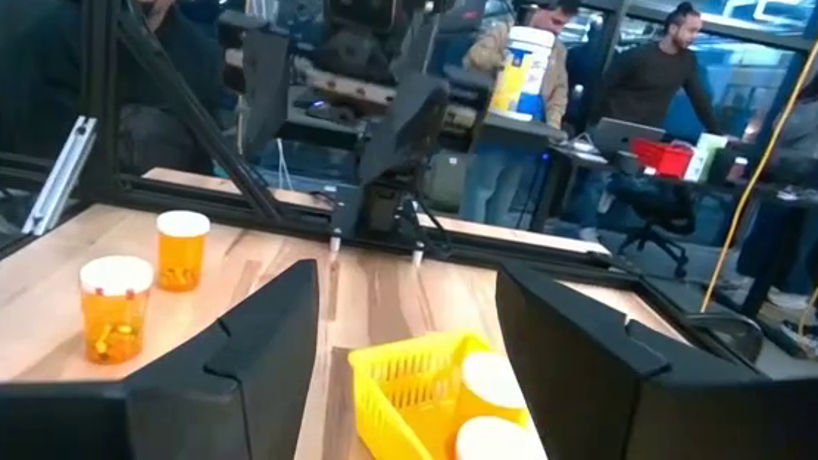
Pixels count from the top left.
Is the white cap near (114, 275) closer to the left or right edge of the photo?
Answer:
Left.
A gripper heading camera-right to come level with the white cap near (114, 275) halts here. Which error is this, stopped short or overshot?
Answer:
Overshot.
